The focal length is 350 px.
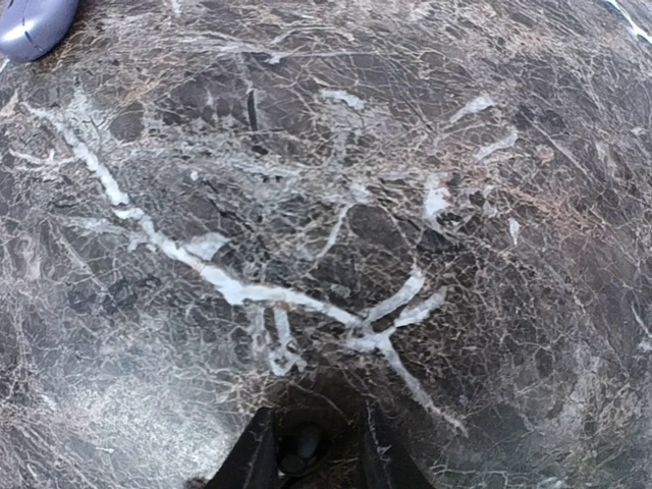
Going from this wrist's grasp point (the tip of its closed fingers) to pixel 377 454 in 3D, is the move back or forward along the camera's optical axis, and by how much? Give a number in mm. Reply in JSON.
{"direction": "back", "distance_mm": 26}

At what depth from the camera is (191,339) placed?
10.2 cm

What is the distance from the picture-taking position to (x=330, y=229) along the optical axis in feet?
0.35

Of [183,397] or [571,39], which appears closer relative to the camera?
[183,397]

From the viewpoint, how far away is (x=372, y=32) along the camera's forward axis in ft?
0.39

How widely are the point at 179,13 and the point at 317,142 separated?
0.300 feet

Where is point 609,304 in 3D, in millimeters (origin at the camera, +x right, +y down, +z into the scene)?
(115, 23, 102)

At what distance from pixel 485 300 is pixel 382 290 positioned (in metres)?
0.04

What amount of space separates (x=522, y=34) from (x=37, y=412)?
0.26 meters

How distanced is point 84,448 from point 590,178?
223 millimetres

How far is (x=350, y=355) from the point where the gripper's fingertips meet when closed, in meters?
0.02

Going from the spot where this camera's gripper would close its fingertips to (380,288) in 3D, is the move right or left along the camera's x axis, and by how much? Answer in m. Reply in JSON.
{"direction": "right", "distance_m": 0.019}

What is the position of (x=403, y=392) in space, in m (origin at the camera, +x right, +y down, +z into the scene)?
(0.027, 0.045, 0.099)

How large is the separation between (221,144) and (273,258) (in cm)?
4.3

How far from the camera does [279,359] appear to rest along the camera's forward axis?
0.331ft

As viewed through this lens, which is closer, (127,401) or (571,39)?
(127,401)

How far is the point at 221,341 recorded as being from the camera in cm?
10.2

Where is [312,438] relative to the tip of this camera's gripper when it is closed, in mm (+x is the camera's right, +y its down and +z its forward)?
(-2, 6, 1)

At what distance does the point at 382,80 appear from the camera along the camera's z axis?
0.12 metres

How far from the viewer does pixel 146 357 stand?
0.330 feet

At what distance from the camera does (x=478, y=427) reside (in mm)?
96

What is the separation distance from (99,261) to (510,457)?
16.0 cm

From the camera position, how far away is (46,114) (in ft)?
0.38

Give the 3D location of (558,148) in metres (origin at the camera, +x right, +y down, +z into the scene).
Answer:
(0.096, -0.038, 0.112)

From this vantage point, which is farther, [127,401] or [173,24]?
[173,24]
